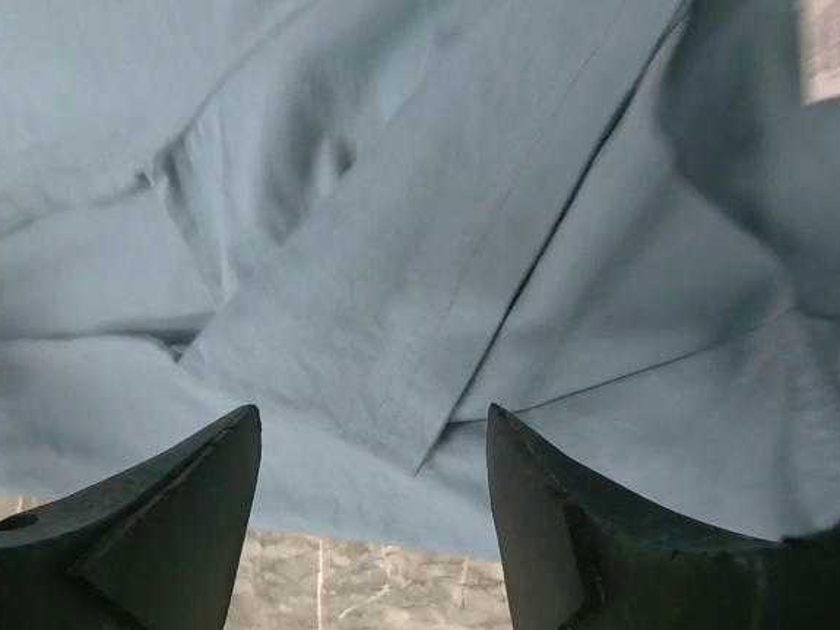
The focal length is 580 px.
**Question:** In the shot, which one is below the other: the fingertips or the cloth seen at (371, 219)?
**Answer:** The fingertips

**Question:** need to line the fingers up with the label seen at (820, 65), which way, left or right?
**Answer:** Right

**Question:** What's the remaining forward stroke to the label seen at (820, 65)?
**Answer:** 0.062 m

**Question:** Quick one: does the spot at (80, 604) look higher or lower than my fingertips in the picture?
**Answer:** Lower

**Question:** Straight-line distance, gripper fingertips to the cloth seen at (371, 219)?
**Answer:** 0.091 m

